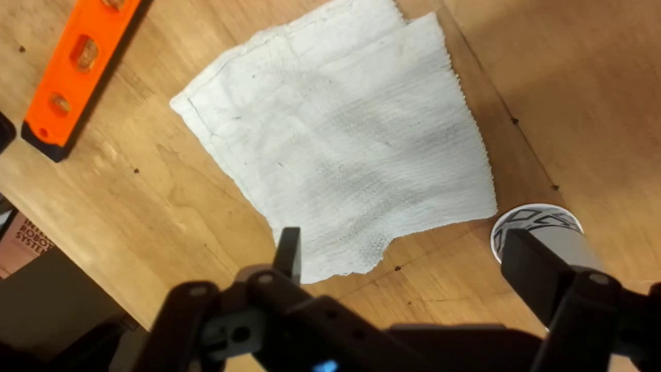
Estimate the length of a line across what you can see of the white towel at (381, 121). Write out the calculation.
Actual size: about 21.2 cm
Endpoints: (238, 186), (459, 86)
Apparent size = sqrt((459 - 238)^2 + (186 - 86)^2) = 243 px
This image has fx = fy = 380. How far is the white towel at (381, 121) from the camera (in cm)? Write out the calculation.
Distance from the camera = focal length * actual size / apparent size = 380 * 21.2 / 243 = 33.2 cm
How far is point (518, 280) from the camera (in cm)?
14.7
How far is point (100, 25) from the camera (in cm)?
30.2
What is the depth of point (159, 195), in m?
0.376
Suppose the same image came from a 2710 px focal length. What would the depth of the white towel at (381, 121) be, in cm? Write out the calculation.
Distance from the camera = focal length * actual size / apparent size = 2710 * 21.2 / 243 = 236.4 cm
